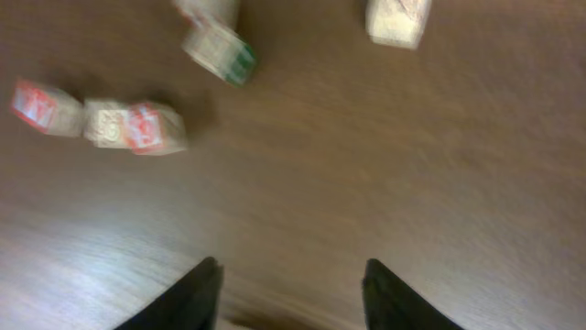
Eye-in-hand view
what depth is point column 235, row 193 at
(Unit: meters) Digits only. 0.242
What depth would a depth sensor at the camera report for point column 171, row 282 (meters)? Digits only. 0.257
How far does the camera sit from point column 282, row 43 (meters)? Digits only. 0.232
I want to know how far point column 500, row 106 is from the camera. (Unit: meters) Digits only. 0.198
